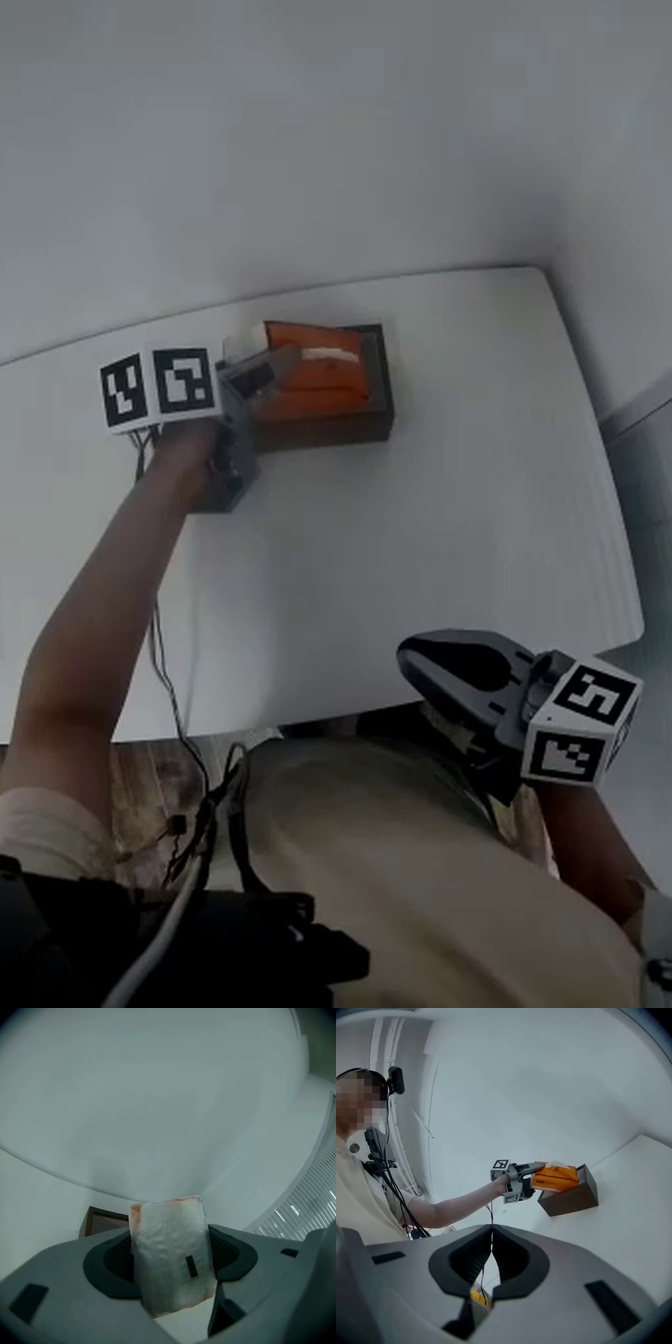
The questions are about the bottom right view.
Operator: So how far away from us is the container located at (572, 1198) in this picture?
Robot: 32.4 cm
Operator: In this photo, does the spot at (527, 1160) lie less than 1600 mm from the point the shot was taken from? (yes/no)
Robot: Yes
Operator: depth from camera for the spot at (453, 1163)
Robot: 124.1 cm
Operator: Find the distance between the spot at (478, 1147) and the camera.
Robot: 85.1 cm
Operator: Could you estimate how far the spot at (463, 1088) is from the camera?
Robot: 59.9 cm
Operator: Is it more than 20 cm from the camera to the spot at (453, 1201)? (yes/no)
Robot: Yes
